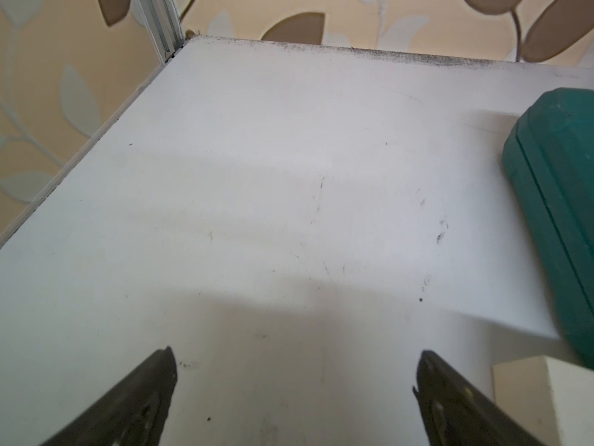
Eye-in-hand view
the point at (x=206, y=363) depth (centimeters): 13.9
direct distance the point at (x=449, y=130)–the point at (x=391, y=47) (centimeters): 18.1
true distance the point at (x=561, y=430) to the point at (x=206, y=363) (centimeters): 15.7
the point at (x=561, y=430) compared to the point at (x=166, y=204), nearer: point at (x=561, y=430)
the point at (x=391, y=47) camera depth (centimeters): 34.8
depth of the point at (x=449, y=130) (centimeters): 24.3
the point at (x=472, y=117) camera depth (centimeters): 25.4
